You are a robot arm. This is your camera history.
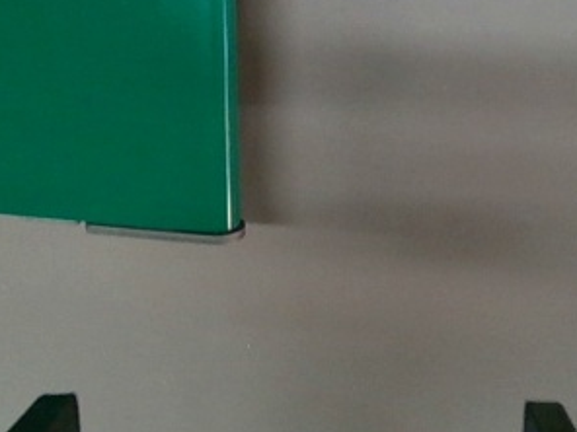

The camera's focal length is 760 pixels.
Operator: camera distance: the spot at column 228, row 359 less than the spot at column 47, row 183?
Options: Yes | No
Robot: No
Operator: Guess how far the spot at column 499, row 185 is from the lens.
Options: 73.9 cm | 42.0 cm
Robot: 42.0 cm
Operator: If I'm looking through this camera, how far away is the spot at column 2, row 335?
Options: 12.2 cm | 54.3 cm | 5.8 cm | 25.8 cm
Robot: 54.3 cm
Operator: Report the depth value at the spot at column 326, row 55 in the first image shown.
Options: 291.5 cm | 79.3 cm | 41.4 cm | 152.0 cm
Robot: 41.4 cm
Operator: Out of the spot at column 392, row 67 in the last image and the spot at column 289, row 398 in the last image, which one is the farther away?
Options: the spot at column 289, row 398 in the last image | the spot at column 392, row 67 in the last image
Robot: the spot at column 289, row 398 in the last image
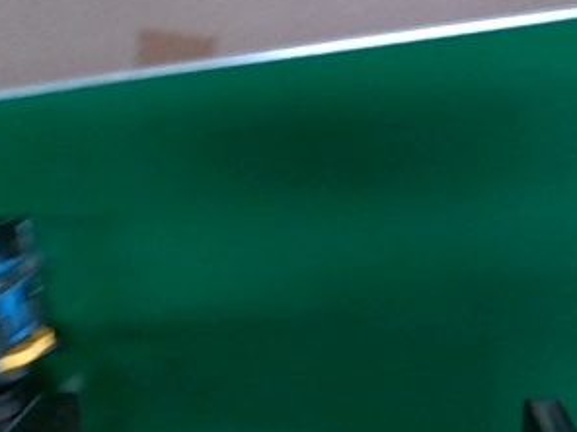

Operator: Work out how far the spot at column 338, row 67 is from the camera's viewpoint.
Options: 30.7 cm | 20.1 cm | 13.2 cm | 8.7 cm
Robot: 20.1 cm
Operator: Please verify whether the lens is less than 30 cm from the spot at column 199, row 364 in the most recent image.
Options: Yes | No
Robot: Yes
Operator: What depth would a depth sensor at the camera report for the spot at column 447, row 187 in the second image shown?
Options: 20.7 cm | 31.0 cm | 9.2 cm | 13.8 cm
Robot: 20.7 cm
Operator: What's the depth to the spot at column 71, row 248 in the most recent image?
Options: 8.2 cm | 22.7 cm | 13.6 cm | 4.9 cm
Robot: 22.7 cm
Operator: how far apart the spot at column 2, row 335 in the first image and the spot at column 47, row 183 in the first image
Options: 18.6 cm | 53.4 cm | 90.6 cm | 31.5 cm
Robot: 18.6 cm
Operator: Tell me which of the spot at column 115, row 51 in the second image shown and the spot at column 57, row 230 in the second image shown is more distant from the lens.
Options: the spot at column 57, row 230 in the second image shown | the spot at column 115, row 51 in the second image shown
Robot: the spot at column 115, row 51 in the second image shown
